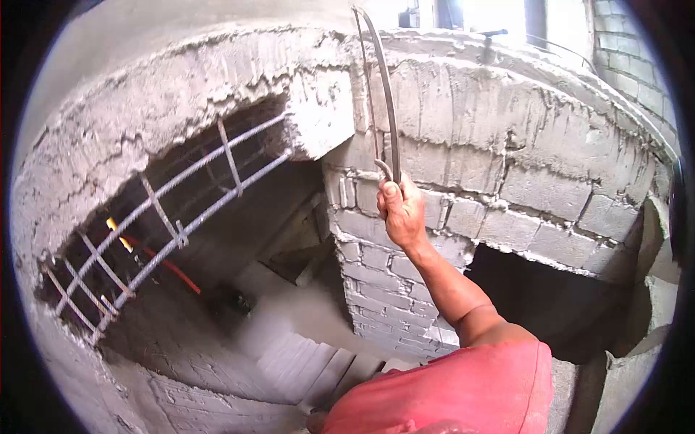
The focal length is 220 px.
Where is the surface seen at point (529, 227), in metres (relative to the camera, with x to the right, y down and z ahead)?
(0.731, 0.060, 0.682)

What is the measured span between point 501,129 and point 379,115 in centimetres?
42.0

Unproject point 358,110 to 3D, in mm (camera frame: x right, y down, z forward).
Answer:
(32, -368, 736)

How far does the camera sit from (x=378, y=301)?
1.57 m

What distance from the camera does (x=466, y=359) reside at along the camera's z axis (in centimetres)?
19.5

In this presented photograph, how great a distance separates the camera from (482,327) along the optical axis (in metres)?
0.26

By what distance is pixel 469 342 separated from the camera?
0.815 feet

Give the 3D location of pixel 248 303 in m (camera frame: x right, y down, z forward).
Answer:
(-1.424, 1.282, 2.711)

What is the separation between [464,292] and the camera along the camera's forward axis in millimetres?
350

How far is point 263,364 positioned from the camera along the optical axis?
5.687 feet

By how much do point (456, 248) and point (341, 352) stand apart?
135.7 centimetres

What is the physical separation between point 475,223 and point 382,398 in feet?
2.47

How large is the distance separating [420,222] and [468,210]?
57.1 cm

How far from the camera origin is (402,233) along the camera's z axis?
0.33 metres

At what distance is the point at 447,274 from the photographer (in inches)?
13.90

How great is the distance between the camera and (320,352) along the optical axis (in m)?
1.72
